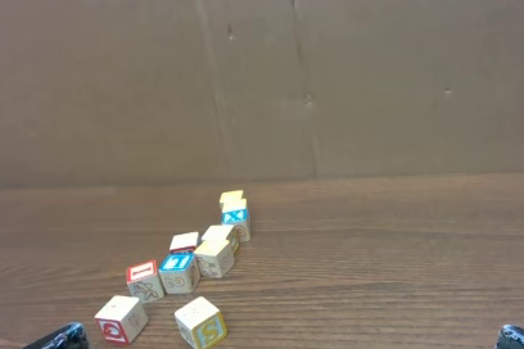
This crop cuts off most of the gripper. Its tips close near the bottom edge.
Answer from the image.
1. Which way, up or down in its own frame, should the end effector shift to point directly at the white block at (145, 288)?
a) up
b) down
b)
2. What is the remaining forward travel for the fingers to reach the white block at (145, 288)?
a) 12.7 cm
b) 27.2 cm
b)
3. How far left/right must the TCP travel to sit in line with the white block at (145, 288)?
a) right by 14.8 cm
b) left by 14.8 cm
b)
